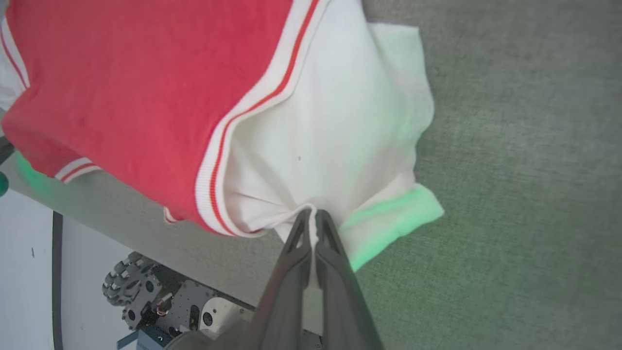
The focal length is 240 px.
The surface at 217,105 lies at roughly 13.5 centimeters from the camera.
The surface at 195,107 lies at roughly 14.4 centimeters from the camera.
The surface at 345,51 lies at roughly 10.3 centimeters from the camera.
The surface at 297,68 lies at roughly 11.0 centimeters from the camera.
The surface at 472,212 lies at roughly 11.0 centimeters from the camera.
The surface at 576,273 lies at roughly 9.7 centimeters from the camera.
